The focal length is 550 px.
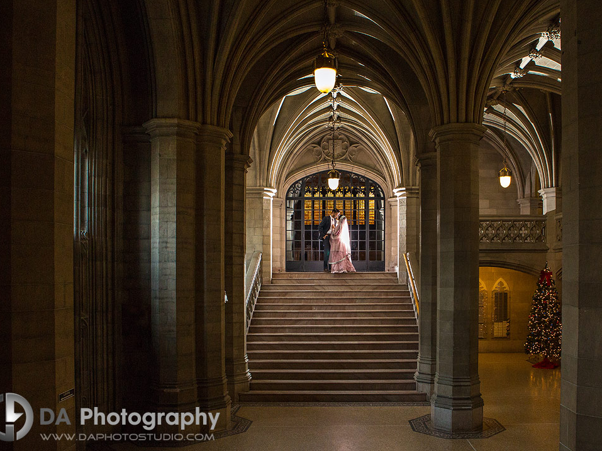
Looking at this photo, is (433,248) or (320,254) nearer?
(433,248)

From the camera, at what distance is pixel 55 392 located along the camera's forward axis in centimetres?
404

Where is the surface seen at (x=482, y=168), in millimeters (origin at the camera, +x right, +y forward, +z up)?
(7417, 22120, 2330)

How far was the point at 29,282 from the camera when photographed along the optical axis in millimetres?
3956

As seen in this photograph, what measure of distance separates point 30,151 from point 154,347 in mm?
5227

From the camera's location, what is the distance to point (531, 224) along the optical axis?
54.3ft

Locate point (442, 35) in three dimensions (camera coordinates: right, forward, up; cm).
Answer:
(246, 944, 331)

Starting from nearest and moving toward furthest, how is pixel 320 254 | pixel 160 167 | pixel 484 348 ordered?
pixel 160 167
pixel 484 348
pixel 320 254

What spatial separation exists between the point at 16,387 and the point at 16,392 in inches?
1.2

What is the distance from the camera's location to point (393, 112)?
17.1 m

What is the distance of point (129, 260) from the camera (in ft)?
29.5

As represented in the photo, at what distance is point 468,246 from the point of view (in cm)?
910

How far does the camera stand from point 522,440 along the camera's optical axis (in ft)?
28.2

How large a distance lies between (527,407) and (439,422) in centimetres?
267

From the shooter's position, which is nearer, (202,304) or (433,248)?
(202,304)

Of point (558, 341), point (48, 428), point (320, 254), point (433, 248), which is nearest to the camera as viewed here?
point (48, 428)

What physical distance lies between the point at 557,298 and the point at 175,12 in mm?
12919

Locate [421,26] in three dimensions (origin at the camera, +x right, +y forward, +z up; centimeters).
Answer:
(213, 959, 351)

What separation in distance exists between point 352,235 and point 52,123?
2085cm

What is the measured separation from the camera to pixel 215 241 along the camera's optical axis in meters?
9.15

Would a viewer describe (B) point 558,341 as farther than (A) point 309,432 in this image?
Yes

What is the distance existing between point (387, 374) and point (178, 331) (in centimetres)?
583

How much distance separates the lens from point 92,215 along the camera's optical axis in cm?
867
